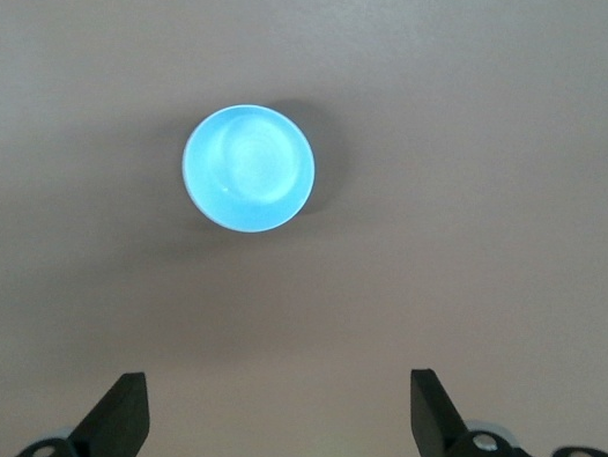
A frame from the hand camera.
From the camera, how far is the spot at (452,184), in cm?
46.6 centimeters

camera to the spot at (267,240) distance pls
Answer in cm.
49.1 centimeters

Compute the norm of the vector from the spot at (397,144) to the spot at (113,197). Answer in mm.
302 millimeters

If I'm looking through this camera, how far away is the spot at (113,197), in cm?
47.6 centimeters

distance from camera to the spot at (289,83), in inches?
17.0 inches

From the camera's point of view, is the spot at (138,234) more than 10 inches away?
yes

